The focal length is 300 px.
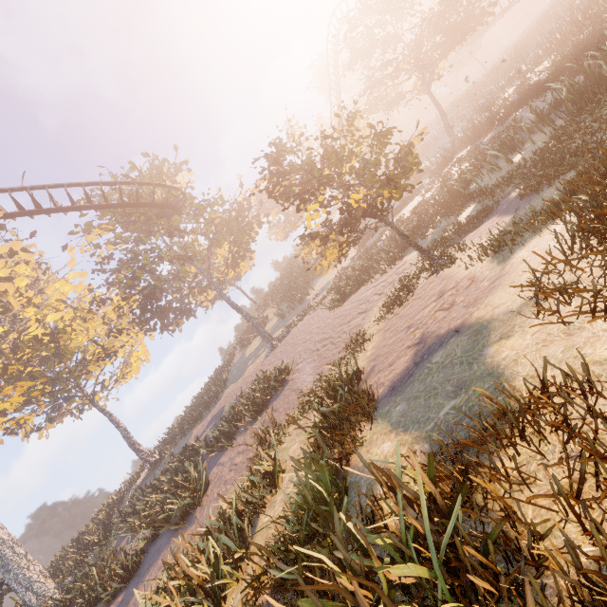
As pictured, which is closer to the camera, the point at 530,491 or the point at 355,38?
the point at 530,491

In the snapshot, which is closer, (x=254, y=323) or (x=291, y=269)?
(x=254, y=323)

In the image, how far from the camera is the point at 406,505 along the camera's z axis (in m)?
3.02

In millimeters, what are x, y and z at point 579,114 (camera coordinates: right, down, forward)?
(9440, -6483, 10398)

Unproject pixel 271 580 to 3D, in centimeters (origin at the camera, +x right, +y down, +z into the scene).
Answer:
(-50, 435, 475)

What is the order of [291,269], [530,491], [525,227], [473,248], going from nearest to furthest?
1. [530,491]
2. [525,227]
3. [473,248]
4. [291,269]

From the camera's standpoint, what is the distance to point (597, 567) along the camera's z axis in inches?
77.1

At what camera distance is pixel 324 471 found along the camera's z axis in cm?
473

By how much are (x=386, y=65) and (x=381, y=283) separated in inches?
762

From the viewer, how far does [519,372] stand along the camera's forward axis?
12.6ft

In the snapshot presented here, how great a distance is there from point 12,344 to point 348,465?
26465mm

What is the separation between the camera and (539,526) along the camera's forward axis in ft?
7.87

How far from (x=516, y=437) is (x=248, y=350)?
108 feet

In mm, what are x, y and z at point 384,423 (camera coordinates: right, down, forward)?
(1559, 2307, 5836)

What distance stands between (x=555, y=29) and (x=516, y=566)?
43.1 metres

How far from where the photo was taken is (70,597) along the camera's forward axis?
1405cm

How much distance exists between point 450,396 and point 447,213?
12520 millimetres

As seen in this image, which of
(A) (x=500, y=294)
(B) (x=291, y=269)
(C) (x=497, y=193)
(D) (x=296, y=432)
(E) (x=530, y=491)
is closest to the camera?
(E) (x=530, y=491)

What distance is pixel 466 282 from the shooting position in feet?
25.9

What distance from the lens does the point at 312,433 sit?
24.9 ft

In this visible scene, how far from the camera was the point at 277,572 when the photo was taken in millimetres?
4262

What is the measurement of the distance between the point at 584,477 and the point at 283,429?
1037 cm
